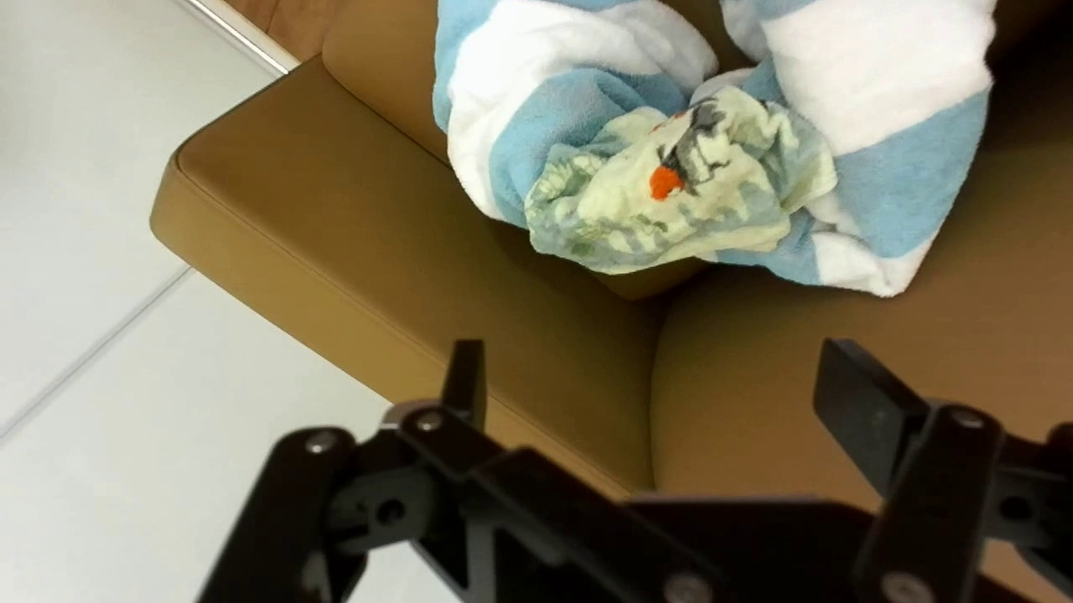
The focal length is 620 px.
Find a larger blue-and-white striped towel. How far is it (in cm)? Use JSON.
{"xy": [590, 115], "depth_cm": 45.1}
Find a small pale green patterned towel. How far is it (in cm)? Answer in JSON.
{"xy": [683, 187], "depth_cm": 39.9}
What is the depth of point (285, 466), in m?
0.101
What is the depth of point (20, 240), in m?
0.820
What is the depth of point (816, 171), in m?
0.401
